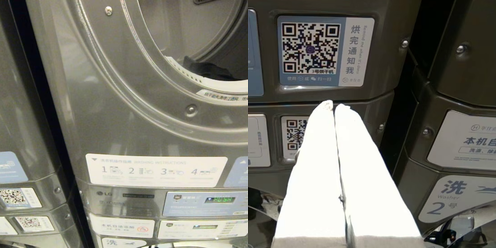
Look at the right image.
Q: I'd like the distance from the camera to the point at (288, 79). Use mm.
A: 338
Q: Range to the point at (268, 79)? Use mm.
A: 330
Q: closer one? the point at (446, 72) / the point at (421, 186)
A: point at (446, 72)
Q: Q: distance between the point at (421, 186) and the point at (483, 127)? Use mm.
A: 153
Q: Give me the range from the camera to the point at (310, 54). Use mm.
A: 324
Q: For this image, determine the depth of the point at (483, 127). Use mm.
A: 444
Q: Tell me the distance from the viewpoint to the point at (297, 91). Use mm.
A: 351
